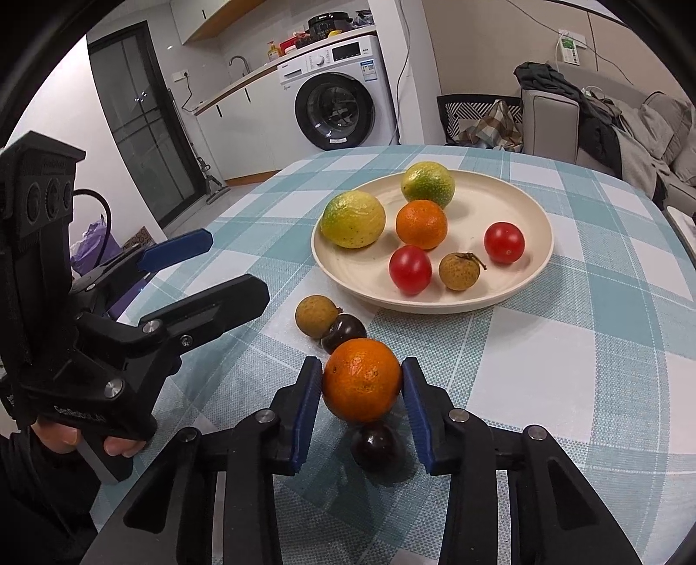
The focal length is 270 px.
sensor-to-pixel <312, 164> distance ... 45.9 centimeters.
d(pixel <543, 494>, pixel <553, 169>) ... 42.0 centimeters.
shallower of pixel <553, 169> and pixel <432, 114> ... Pixel <553, 169>.
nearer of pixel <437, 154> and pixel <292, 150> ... Pixel <437, 154>.
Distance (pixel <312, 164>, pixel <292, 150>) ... 132.0 centimeters.
